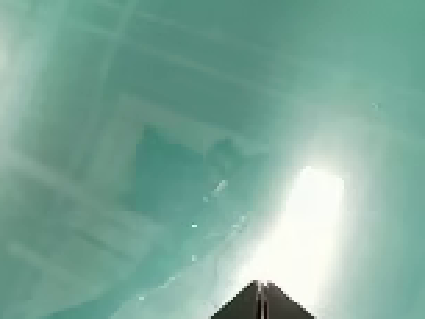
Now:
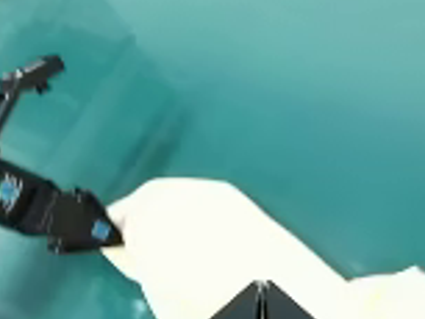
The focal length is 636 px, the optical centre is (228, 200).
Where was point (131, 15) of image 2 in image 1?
out of view
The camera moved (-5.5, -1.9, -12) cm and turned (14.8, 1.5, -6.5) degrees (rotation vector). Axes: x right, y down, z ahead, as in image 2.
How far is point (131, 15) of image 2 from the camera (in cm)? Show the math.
Match in image 1: out of view, so can't triangulate
Depth ≈ 79.3 cm
